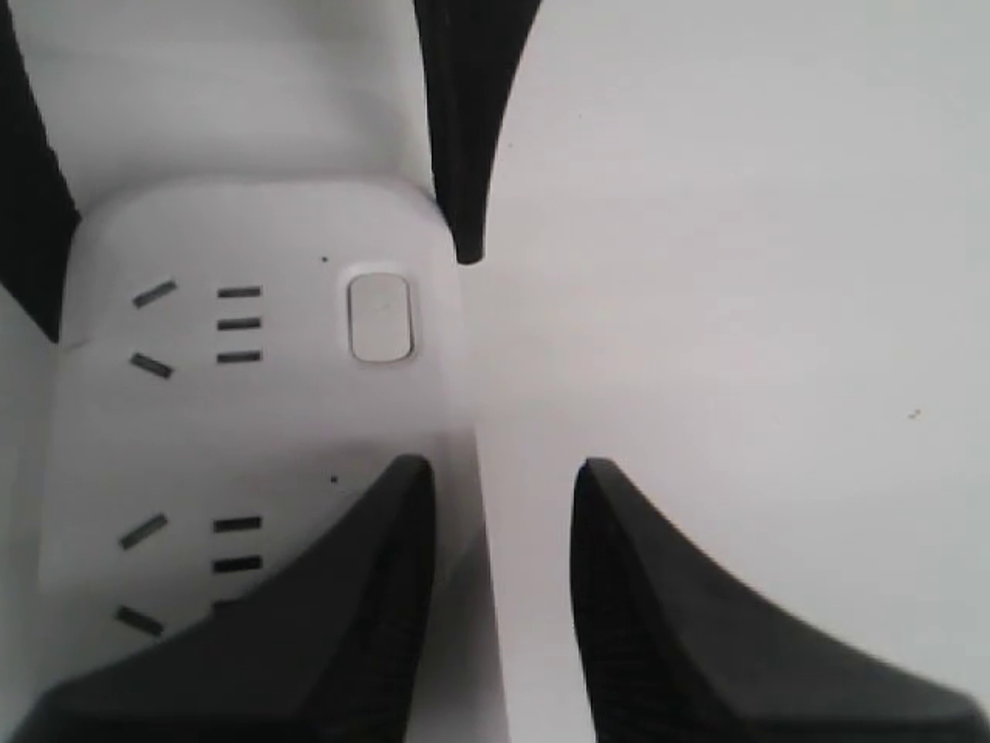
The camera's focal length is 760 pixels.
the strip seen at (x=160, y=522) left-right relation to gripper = Left
